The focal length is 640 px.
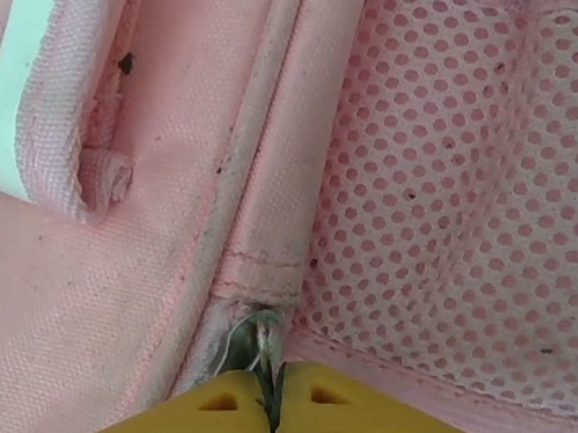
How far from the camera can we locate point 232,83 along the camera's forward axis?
9.0 centimetres

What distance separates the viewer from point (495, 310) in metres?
0.096

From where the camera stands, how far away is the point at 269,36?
0.087 m

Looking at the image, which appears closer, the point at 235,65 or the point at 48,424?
the point at 235,65

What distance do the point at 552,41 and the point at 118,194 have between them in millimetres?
70

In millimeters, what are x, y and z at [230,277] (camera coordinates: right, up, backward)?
(-8, -9, -93)

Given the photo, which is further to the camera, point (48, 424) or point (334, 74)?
point (48, 424)

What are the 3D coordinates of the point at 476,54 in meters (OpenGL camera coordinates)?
(0.028, 0.025, -0.095)

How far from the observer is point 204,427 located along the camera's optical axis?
2.93 inches

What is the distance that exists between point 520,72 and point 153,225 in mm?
60

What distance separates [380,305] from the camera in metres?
0.102

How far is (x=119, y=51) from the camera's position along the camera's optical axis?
0.100 meters

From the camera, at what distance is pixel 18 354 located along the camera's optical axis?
0.382 ft

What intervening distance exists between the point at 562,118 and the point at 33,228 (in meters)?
0.091

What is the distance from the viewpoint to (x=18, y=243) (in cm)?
11.8

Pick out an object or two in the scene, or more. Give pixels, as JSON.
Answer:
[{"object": "mesh side pocket", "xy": [492, 188]}]

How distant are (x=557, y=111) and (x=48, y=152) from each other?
0.078 meters

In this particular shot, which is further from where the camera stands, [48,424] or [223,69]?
[48,424]
